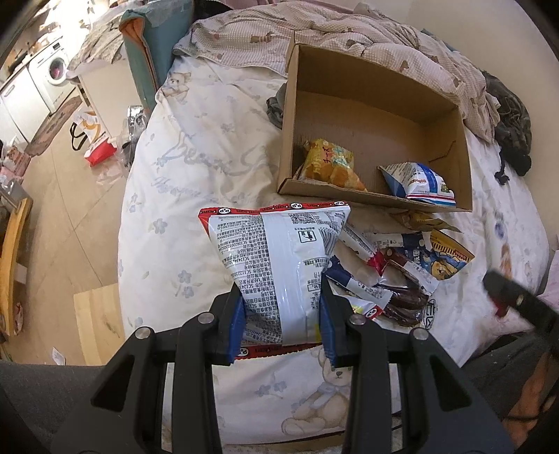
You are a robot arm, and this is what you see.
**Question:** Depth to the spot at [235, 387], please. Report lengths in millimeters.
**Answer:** Approx. 170 mm.

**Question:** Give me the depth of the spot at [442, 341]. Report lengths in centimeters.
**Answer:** Approx. 20.9 cm.

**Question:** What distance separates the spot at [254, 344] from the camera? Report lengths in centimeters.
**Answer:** Approx. 10.2 cm.

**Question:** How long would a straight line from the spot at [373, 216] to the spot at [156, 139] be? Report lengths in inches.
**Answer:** Approx. 14.7 in.

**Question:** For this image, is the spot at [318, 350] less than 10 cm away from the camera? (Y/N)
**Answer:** N.

